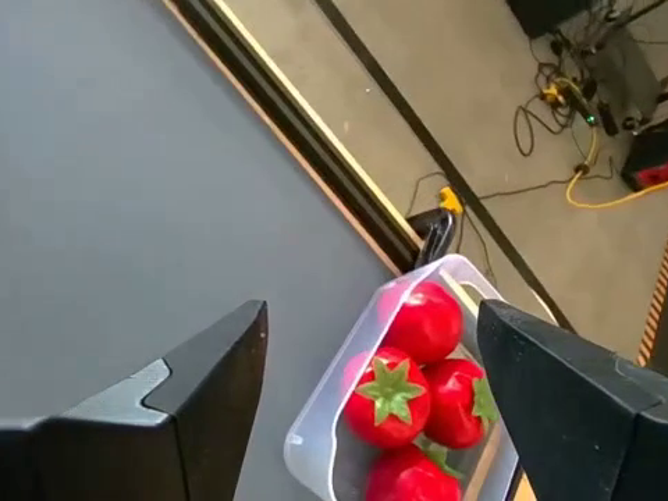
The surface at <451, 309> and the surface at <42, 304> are 0.3 m apart.
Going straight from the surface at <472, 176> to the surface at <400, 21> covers 0.7 m.
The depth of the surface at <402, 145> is 1.7 m.
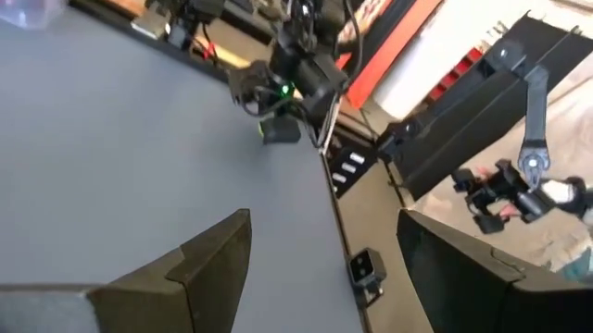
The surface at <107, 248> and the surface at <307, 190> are 0.3 m apart.
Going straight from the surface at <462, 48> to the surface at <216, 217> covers 4.4 m.
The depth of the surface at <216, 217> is 0.4 m.
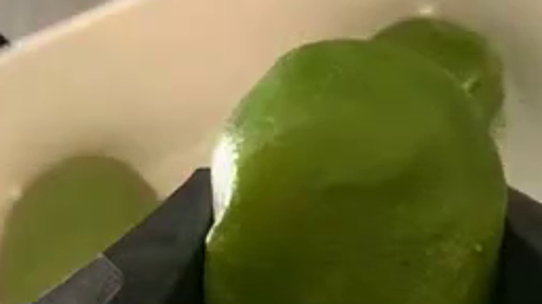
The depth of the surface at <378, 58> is 0.1 m.
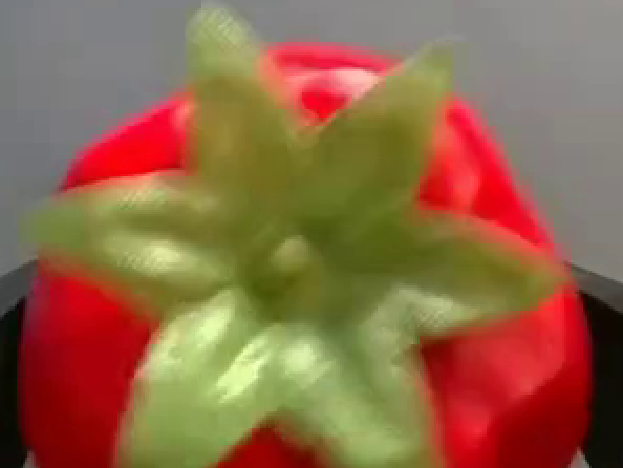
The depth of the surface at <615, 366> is 0.1 m.
